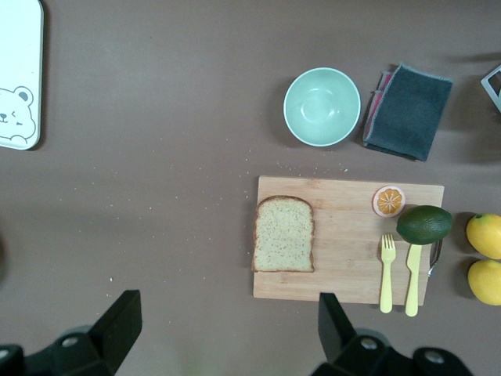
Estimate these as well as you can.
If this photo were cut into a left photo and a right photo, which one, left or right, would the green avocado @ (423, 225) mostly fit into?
right
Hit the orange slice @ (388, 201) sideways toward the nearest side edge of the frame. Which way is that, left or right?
right
